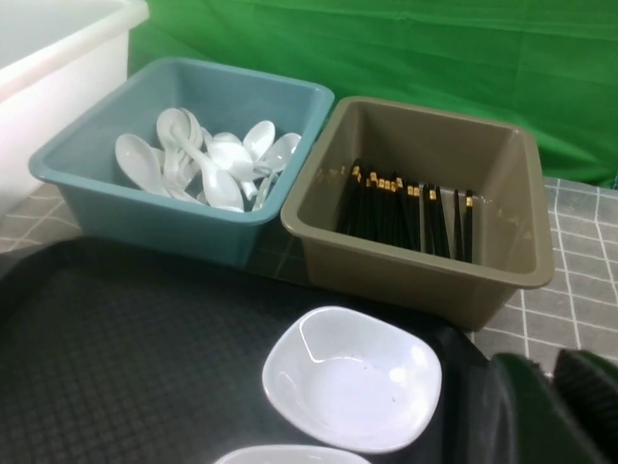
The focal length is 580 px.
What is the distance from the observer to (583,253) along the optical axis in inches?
24.12

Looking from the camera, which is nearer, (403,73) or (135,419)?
(135,419)

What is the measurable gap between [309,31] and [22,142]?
0.343m

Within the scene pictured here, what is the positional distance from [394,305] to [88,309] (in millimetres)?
264

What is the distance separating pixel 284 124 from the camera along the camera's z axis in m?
0.724

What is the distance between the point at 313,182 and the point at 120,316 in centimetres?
20.7

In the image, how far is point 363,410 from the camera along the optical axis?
1.422 ft

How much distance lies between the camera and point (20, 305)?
505mm

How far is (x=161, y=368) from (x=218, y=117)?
383mm

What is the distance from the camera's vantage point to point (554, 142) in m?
0.688

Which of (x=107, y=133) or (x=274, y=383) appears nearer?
(x=274, y=383)

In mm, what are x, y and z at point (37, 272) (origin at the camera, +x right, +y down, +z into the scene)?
(-238, 35, 522)

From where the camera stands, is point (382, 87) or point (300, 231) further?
point (382, 87)

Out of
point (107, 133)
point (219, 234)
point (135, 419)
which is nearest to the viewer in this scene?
point (135, 419)

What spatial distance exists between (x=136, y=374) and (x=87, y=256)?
0.152 meters

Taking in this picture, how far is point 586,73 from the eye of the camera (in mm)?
643

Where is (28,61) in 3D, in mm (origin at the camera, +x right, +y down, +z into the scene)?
(-262, -159, 561)

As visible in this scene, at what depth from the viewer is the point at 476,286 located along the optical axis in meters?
0.457

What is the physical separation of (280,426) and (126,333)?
158 millimetres

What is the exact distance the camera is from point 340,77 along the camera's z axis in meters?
0.730

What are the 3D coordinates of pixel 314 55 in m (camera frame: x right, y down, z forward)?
(0.007, -0.217, 0.725)

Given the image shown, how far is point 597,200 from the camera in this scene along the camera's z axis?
0.689m

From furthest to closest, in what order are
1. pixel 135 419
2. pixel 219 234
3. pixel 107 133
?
pixel 107 133, pixel 219 234, pixel 135 419
